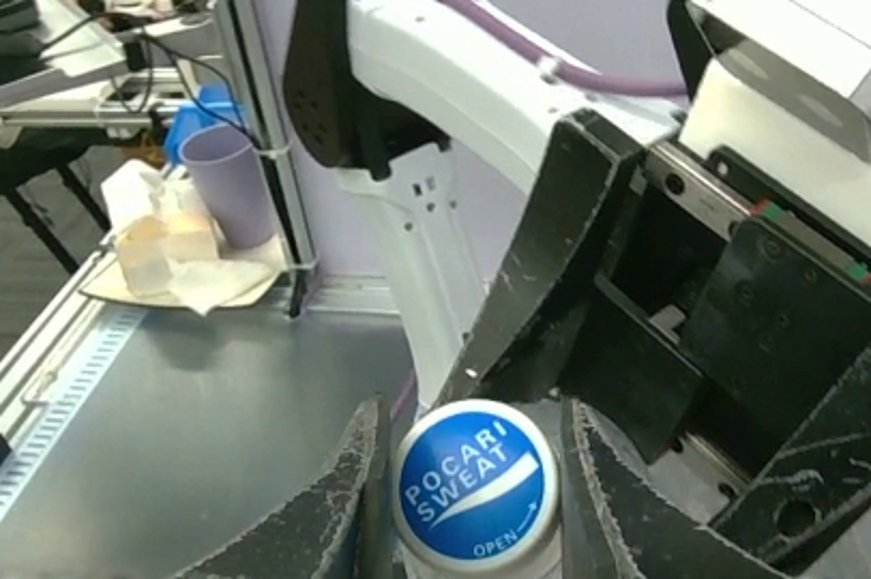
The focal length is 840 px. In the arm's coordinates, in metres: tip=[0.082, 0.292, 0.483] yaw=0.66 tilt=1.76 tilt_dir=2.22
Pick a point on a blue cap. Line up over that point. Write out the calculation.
Blue cap: pixel (479, 490)
Spot straight below the gripper: (485, 425)
Offset right in the image ≈ -0.001 m
Offset up in the image ≈ -0.017 m
Image right, in the arm's axes = (cos(yaw), sin(yaw)) = (cos(0.66), sin(0.66)) = (0.790, 0.613)
Image up, in the arm's axes = (-sin(yaw), cos(yaw)) = (-0.613, 0.790)
Move = offset right * image right + offset up * image up = -0.001 * (0.790, 0.613) + (-0.017) * (-0.613, 0.790) = (0.010, -0.014) m
Goal = tip + move = (0.082, 0.292) + (0.010, -0.014) = (0.092, 0.278) m
Distance to move = sqrt(0.010^2 + (-0.014)^2) = 0.017 m
Lined up already (within 0.02 m)? 0.017 < 0.02, so yes
